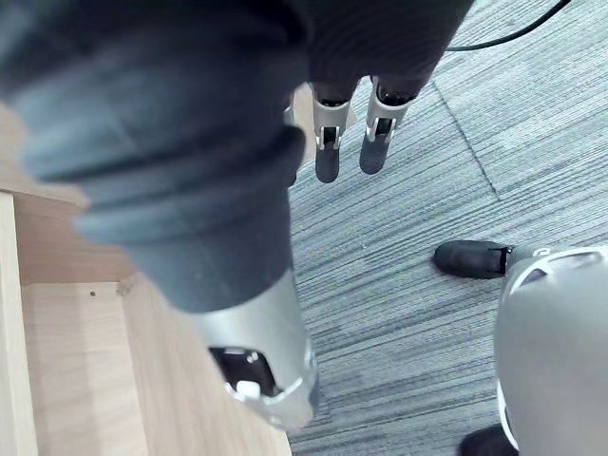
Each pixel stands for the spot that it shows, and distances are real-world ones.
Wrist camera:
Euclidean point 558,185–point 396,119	52.1 centimeters.
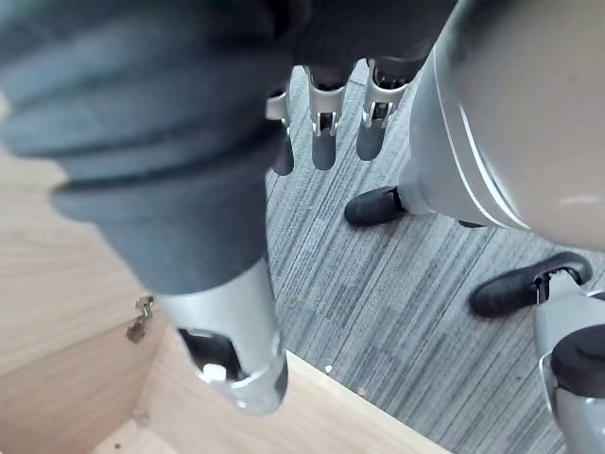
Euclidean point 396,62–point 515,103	5.5 centimeters.
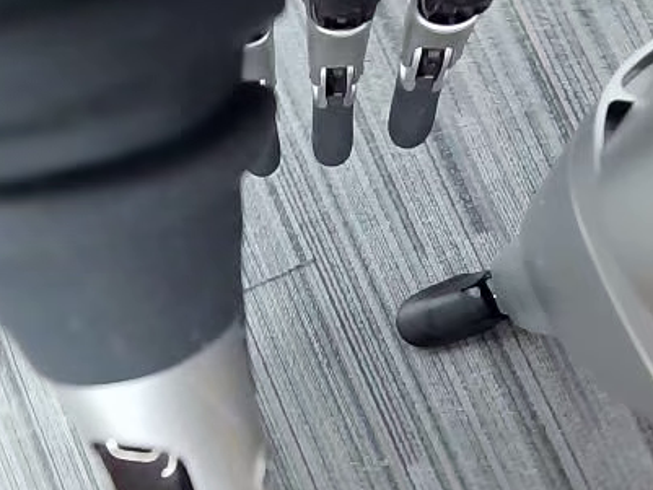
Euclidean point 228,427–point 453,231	52.4 centimeters.
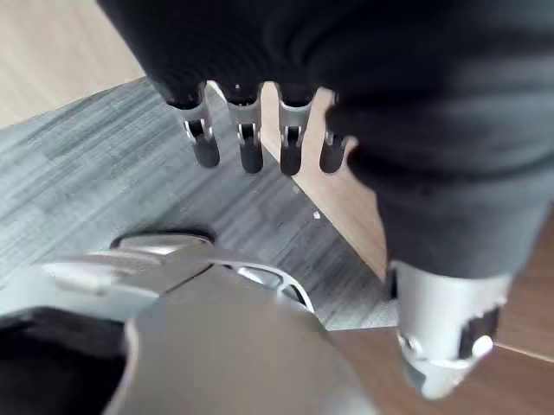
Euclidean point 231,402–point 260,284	6.8 centimeters.
